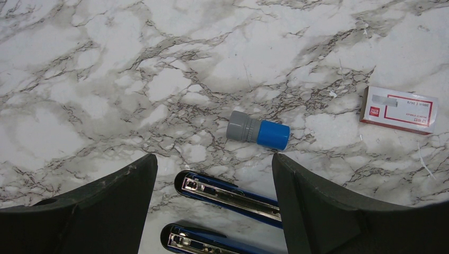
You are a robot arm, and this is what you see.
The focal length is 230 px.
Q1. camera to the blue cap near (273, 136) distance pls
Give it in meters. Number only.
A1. 0.238

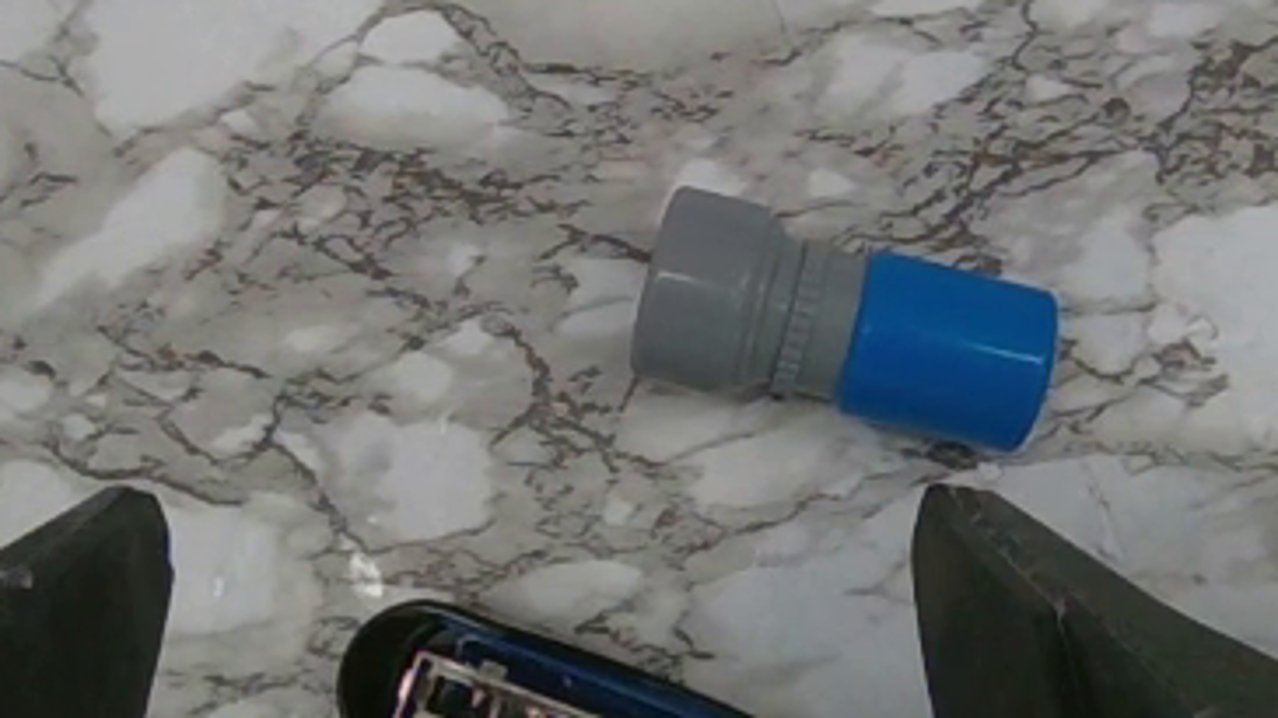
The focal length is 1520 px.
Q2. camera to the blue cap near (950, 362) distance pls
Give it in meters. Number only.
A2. 0.238

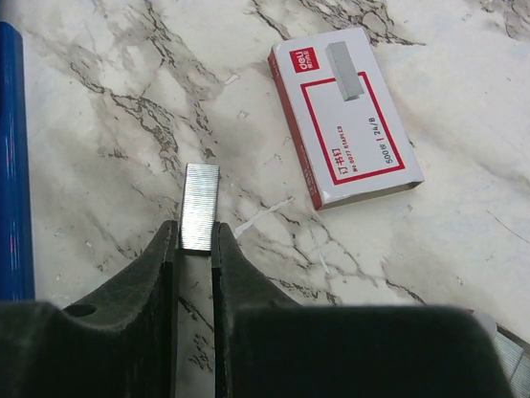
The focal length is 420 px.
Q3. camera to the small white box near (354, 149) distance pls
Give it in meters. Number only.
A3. 0.152

